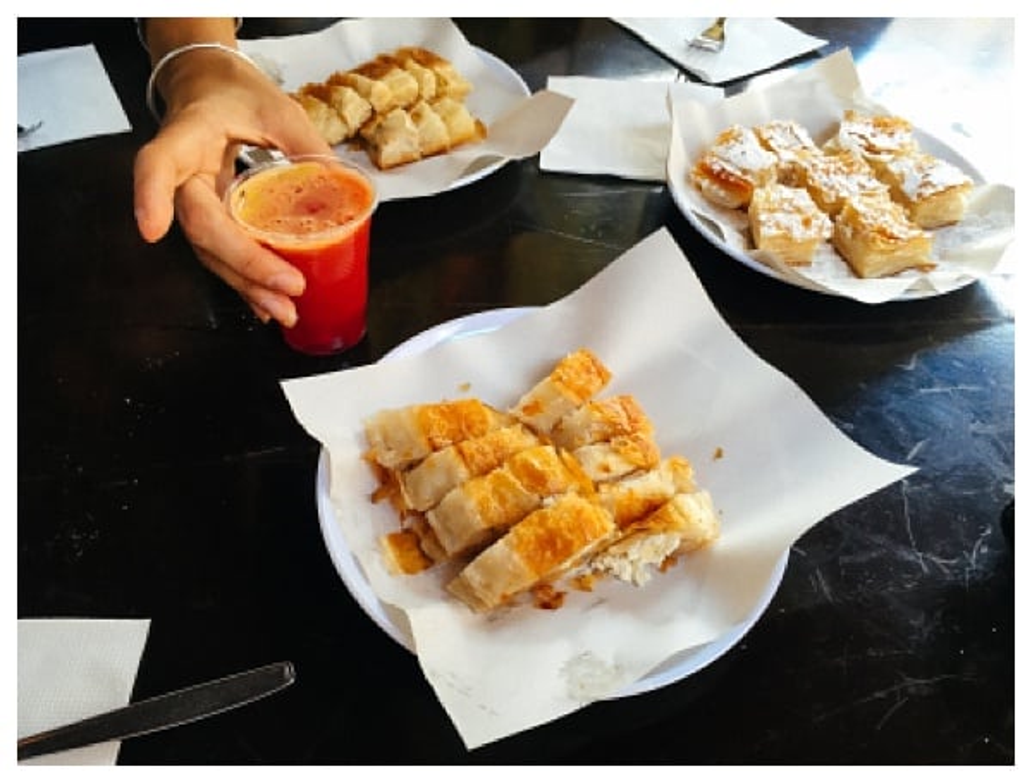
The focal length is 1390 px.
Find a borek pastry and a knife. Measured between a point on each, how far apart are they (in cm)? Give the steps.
Borek pastry: pixel (534, 551), depth: about 64.4 cm
Knife: pixel (162, 709), depth: about 61.6 cm
Difference across the image: about 17.7 cm
Depth difference = 64.4 - 61.6 = 2.8 cm
Straight-line distance = sqrt(difference across the image^2 + depth difference^2) = sqrt(17.7^2 + 2.8^2) = 17.9 cm
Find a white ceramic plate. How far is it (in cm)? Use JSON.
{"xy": [398, 618], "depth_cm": 63.6}
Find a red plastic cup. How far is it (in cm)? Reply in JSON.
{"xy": [313, 241], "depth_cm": 72.7}
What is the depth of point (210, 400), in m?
0.76
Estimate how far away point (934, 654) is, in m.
0.67
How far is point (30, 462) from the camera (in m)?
0.72
